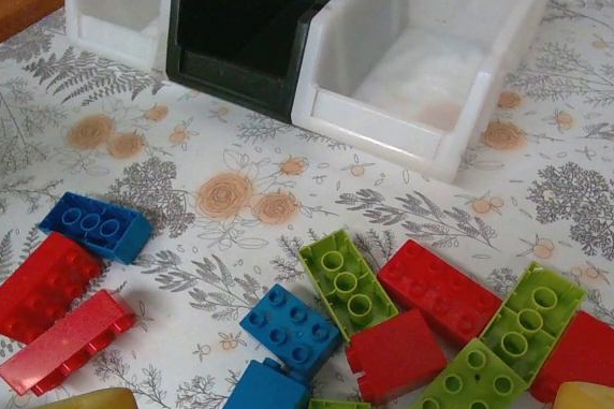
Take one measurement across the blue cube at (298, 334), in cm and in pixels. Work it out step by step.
Real size ≈ 5.0 cm
Endpoints: (259, 301), (327, 359)
Size in the image = √((327 - 259)² + (359 - 301)²) = 89 px
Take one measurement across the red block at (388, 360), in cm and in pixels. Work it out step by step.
Real size ≈ 3.9 cm
Endpoints: (362, 372), (435, 339)
Size in the image = √((435 - 362)² + (372 - 339)²) = 80 px
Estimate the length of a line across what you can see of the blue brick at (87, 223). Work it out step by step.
Real size ≈ 6.8 cm
Endpoints: (50, 211), (145, 242)
Size in the image = √((145 - 50)² + (242 - 211)²) = 100 px
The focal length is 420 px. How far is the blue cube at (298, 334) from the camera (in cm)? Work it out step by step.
Depth = focal length · real size / size in the image = 420 · 5.0 / 89 = 23.6 cm
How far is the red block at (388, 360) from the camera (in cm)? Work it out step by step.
Depth = focal length · real size / size in the image = 420 · 3.9 / 80 = 20.5 cm
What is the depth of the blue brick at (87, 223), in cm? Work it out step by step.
Depth = focal length · real size / size in the image = 420 · 6.8 / 100 = 28.6 cm
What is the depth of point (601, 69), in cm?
33.6
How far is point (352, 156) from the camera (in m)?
0.311
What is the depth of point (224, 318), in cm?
25.5
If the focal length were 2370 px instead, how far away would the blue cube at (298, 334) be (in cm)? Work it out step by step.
Depth = focal length · real size / size in the image = 2370 · 5.0 / 89 = 133.1 cm
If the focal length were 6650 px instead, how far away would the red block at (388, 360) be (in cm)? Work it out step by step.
Depth = focal length · real size / size in the image = 6650 · 3.9 / 80 = 324.2 cm
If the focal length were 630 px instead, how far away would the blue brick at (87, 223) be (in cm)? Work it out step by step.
Depth = focal length · real size / size in the image = 630 · 6.8 / 100 = 42.8 cm
